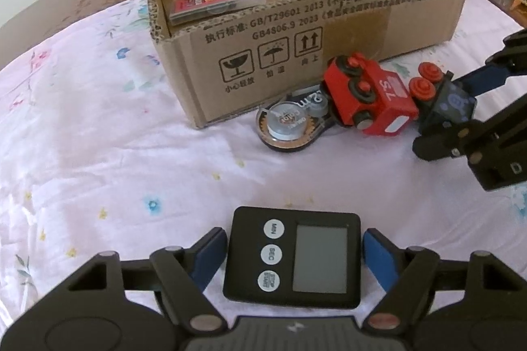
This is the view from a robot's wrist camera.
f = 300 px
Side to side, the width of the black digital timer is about 64 millimetres.
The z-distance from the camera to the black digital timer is 136 millimetres.
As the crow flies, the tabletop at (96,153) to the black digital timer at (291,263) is 160 millimetres.
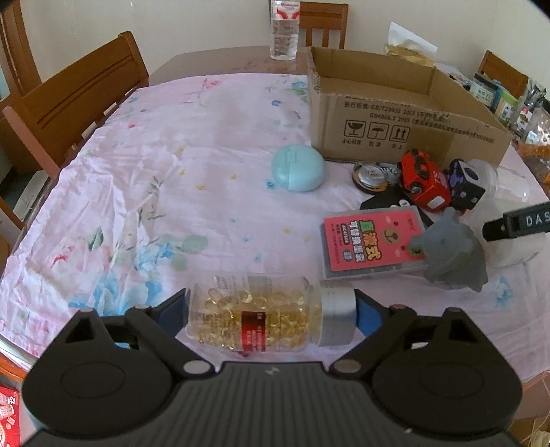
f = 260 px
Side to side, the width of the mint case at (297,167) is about 49 millimetres.
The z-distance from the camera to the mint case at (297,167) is 220 millimetres.
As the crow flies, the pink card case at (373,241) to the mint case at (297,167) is 92 millimetres.
